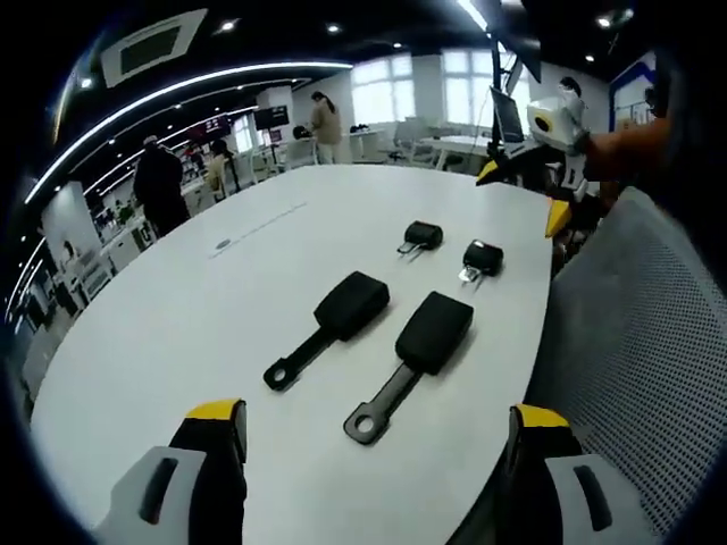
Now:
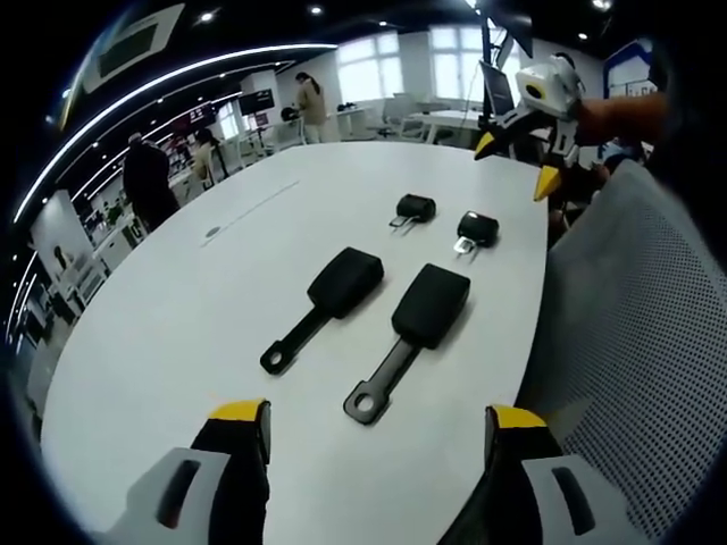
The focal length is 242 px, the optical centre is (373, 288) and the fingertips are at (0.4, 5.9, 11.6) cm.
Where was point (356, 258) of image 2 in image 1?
[363, 282]
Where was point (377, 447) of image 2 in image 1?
[376, 468]
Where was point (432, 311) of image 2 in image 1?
[434, 338]
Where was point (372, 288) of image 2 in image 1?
[377, 313]
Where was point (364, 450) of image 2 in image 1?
[362, 469]
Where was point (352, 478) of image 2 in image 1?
[349, 495]
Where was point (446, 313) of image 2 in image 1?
[449, 340]
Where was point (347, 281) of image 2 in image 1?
[353, 304]
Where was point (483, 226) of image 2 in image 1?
[488, 255]
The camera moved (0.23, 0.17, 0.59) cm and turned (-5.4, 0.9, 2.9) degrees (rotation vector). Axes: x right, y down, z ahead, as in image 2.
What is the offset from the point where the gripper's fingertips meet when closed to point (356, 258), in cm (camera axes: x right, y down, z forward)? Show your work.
Match in image 1: (363, 282)
Lens distortion: small
With the camera's turn undone = (363, 282) rotated by (5.4, -0.9, -2.9) degrees = (358, 260)
Disparity in x = 358 - 356 = 2 px, too small to triangulate
Depth ≈ 25.6 cm
Right of the camera = (x - centre x) * depth / focal length = (356 - 373) * 25.6 / 242 = -1.8 cm
Down from the camera = (y - centre y) * depth / focal length = (258 - 288) * 25.6 / 242 = -3.2 cm
From the fingertips = (right, down, depth) - fingertips = (-1.8, -3.2, 25.6) - (0.4, 5.9, 11.6) = (-2.2, -9.1, 14.0) cm
Between the fingers? no
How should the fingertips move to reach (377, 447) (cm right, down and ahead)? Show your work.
Match in image 1: (376, 468)
Lens distortion: too large to triangulate
Depth ≈ 15.6 cm
Right of the camera ≈ 0.3 cm
Down from the camera ≈ 12.1 cm
From the fingertips = (right, down, depth) - fingertips = (0.3, 12.1, 15.6) - (0.4, 5.9, 11.6) = (-0.1, 6.2, 4.0) cm
Between the fingers? no
